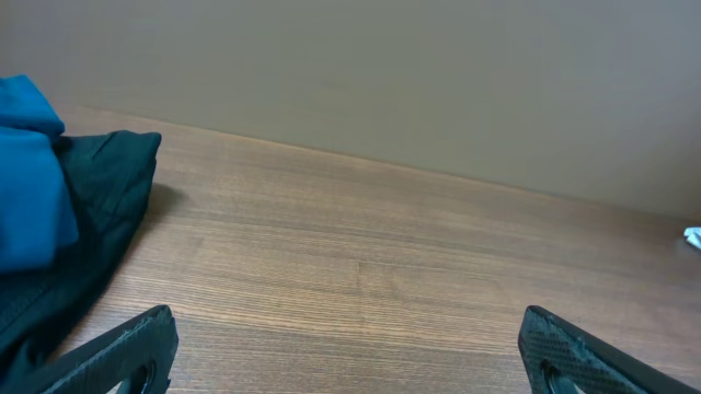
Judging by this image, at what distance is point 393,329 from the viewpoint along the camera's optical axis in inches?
12.55

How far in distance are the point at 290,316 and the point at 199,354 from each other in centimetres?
7.7

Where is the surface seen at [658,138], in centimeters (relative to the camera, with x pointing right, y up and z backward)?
(56.2, 10.9, -64.2)

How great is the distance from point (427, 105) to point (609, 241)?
1.214 feet

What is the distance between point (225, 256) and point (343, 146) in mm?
324

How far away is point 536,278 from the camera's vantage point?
0.436 meters

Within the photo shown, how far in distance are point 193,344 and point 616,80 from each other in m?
0.703

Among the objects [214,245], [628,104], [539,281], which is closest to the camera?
[214,245]

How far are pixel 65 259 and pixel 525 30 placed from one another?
24.26 inches

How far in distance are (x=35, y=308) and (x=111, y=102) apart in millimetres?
432

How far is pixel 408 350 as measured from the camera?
0.304 meters

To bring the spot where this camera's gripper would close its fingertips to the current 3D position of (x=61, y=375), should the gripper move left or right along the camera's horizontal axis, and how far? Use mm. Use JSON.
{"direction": "left", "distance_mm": 48}

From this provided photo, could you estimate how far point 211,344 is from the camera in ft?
0.876

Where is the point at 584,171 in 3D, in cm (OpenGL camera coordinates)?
(44.4, 5.1, -67.1)

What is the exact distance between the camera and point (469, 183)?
64.4 cm

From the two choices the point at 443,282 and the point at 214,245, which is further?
the point at 443,282

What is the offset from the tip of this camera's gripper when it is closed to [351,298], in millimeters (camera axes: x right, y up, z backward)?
(1, -62, -244)

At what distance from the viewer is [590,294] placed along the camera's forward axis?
0.433 m

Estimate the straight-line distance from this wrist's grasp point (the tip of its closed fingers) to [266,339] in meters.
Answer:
0.213

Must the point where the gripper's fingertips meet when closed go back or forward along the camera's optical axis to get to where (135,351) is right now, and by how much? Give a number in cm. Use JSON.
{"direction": "back", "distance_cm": 1.8}

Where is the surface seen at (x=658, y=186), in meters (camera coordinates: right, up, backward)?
(0.614, 0.023, -0.701)

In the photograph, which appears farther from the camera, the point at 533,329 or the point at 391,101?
the point at 391,101

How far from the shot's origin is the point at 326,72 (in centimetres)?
54.6

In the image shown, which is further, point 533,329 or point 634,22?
point 634,22

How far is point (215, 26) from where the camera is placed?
0.503 meters

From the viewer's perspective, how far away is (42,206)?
0.239 meters

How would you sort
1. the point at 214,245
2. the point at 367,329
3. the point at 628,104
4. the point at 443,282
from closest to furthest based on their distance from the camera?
the point at 367,329
the point at 214,245
the point at 443,282
the point at 628,104
